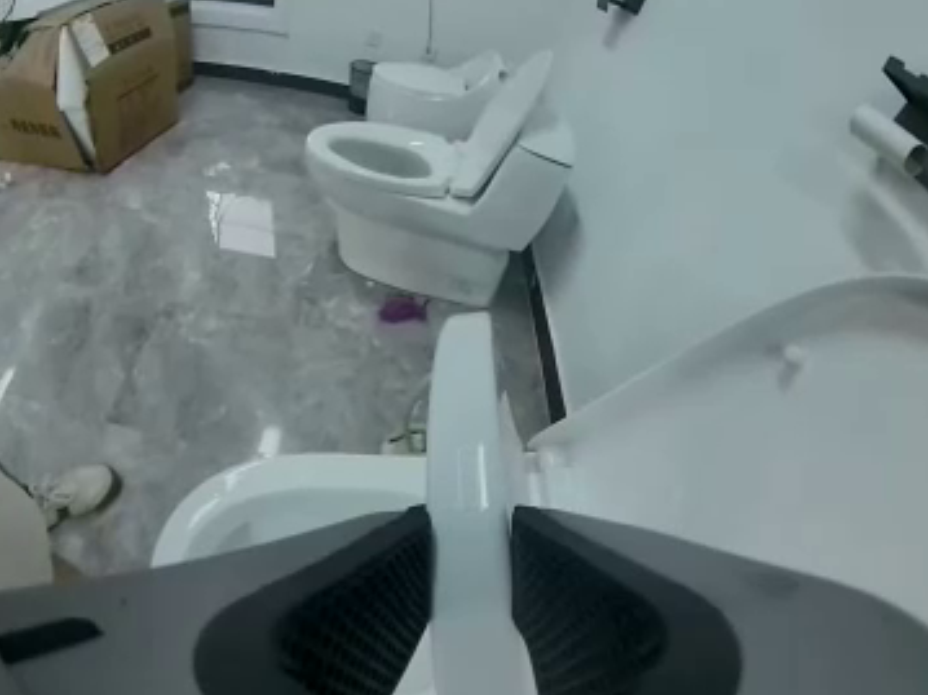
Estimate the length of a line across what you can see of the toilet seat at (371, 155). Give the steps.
Physical size ≈ 43.7 cm
Opposite edges: (307, 145), (453, 169)
Size in the image = √((453 − 307)² + (169 − 145)²) = 148 px
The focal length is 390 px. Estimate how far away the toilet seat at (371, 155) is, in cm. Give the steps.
Depth = focal length × physical size / size in the image = 390 × 43.7 / 148 = 115.2 cm
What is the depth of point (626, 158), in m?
1.027
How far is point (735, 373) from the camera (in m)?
0.356
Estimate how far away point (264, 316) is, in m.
1.116
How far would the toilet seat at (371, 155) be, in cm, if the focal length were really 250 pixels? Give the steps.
Depth = focal length × physical size / size in the image = 250 × 43.7 / 148 = 73.8 cm
